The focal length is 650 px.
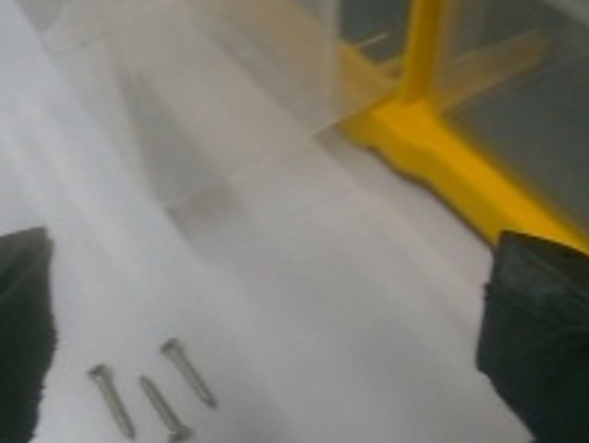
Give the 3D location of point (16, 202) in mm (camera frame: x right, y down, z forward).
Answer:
(-109, -8, 242)

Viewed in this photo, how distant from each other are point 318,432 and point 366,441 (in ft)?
0.044

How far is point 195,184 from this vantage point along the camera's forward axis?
21.0 cm

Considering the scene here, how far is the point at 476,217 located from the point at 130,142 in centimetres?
11.2

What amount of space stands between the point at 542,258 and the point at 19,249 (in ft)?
0.229

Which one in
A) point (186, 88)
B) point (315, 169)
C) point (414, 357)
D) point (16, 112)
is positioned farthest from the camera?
point (16, 112)

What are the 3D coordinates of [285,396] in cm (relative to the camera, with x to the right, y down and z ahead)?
(-0.3, 5.2, 19.2)

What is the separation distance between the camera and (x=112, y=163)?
255 mm

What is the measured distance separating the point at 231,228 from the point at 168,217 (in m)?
0.024

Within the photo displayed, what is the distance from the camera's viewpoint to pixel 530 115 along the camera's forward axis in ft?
0.647

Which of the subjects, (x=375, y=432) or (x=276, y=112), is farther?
(x=276, y=112)

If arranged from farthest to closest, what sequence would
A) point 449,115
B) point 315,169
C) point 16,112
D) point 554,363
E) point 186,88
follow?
point 16,112 > point 315,169 > point 449,115 > point 186,88 > point 554,363

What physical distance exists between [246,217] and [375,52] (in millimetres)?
71

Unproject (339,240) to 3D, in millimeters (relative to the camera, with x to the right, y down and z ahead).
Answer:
(15, 7, 229)

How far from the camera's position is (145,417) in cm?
18.7

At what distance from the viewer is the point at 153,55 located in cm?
16.5

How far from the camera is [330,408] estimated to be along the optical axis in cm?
19.0

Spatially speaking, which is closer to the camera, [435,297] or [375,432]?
[375,432]

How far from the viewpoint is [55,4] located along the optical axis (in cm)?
14.6

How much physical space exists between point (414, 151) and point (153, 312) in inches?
4.05

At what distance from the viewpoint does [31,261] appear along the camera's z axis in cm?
8.3

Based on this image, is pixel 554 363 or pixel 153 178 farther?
pixel 153 178

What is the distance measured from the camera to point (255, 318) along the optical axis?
209 mm
